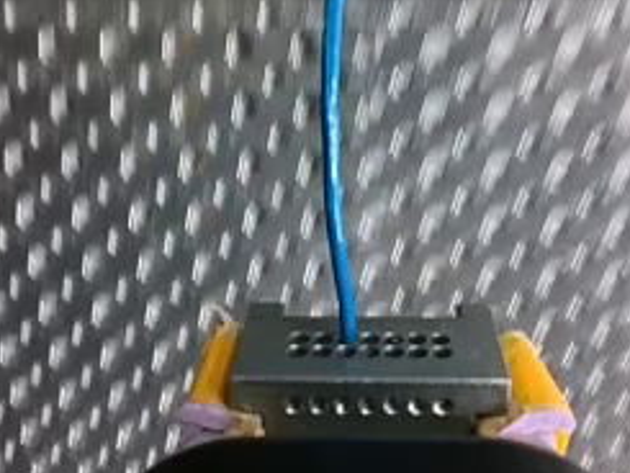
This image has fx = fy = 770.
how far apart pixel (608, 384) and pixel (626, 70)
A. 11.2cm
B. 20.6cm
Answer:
A
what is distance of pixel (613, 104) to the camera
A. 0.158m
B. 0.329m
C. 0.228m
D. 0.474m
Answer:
C
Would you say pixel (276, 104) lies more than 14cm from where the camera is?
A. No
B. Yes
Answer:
B
